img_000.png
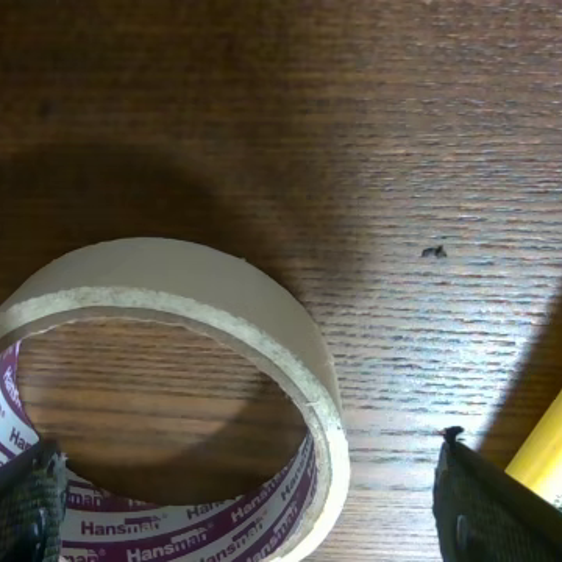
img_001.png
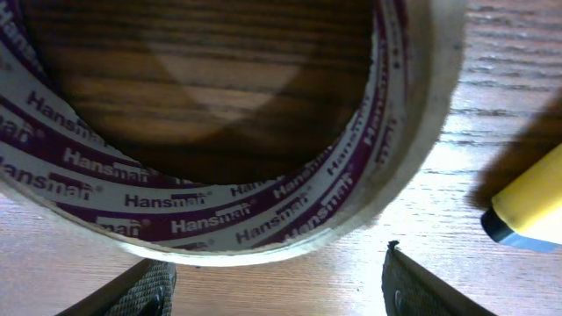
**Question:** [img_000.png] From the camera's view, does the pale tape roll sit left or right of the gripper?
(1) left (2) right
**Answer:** 1

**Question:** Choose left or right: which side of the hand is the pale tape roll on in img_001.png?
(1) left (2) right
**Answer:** 1

